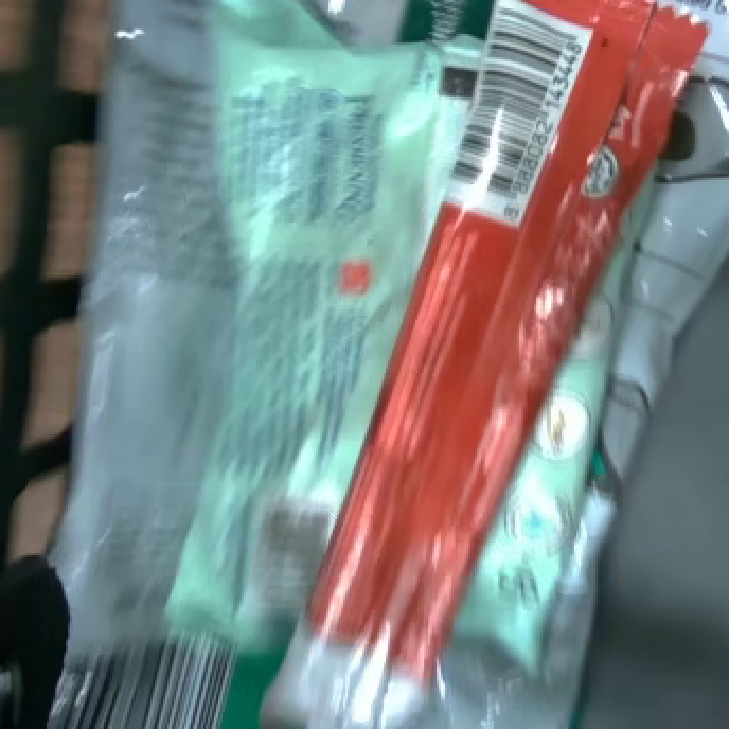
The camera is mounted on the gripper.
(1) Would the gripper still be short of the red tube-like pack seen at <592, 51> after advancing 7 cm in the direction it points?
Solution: no
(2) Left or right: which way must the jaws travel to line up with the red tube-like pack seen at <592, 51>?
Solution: It's right for the red tube-like pack seen at <592, 51>.
